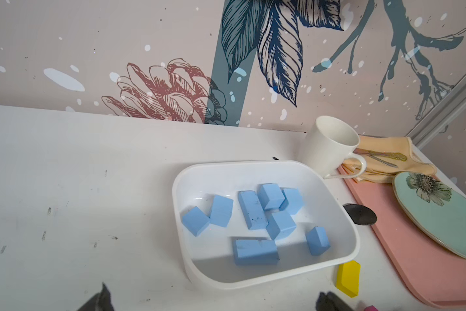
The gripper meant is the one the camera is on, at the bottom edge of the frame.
(1) Compute the lateral displacement of the black spoon near [362, 215] from the center of the fingertips. Give it in cm.
Solution: right by 26.5 centimeters
(2) depth of the black spoon near [362, 215]
Give it in cm.
Solution: 38.8 centimeters
